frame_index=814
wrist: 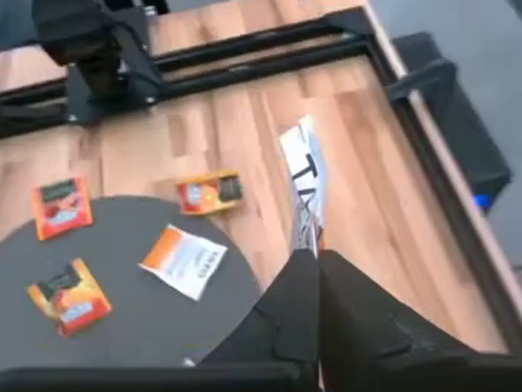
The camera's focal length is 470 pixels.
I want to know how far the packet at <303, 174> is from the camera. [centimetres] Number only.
11.6
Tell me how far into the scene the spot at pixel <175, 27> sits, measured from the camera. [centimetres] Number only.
72.6
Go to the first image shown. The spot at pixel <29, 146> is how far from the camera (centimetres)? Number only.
63.7
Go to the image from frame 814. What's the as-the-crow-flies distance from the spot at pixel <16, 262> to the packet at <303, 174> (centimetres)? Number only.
52.8
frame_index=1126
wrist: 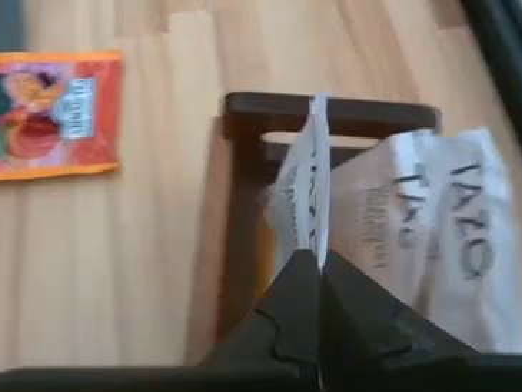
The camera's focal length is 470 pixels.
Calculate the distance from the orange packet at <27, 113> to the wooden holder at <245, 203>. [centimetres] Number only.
11.6
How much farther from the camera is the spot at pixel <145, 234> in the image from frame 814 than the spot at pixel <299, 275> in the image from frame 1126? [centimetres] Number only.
45.8
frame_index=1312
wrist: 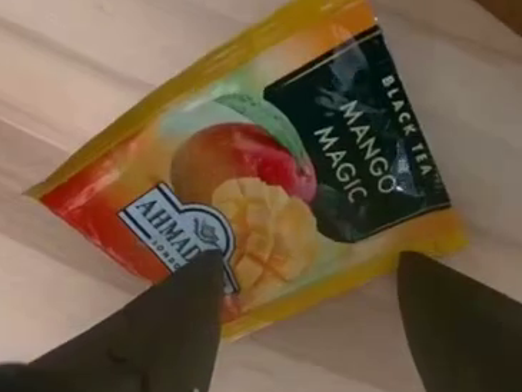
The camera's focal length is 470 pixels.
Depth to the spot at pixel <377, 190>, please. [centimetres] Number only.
9.4
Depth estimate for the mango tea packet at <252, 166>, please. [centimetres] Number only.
9.1
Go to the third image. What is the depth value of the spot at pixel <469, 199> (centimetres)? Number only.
10.6
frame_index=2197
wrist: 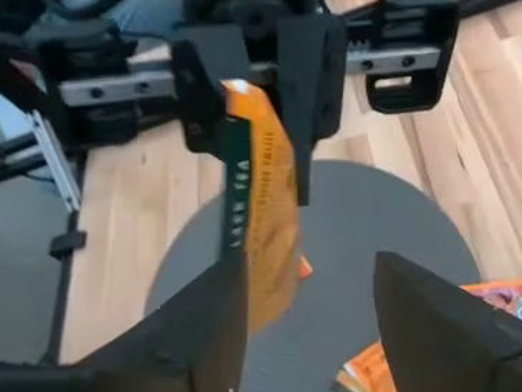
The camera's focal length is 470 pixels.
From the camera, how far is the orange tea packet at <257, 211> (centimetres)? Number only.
12.9
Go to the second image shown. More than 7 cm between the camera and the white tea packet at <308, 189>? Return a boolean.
true
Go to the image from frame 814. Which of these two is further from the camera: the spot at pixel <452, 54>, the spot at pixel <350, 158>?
spot at pixel <452, 54>
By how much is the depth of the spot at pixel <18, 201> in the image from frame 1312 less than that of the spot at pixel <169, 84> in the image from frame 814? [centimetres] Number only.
52.7
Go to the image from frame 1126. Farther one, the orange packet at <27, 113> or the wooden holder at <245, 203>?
orange packet
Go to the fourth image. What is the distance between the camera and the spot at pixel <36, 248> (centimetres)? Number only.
188.7
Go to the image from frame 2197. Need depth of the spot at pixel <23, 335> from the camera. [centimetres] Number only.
168.9
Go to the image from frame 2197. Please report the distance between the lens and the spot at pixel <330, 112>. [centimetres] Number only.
20.9
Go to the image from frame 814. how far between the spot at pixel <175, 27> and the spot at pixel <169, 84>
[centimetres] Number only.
13.5
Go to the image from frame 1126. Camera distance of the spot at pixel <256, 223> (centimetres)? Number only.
15.9
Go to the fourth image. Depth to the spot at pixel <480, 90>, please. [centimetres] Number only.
53.6
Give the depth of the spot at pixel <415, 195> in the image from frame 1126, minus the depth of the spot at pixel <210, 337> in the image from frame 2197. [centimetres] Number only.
6.0
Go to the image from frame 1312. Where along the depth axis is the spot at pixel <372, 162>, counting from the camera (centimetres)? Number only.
9.2
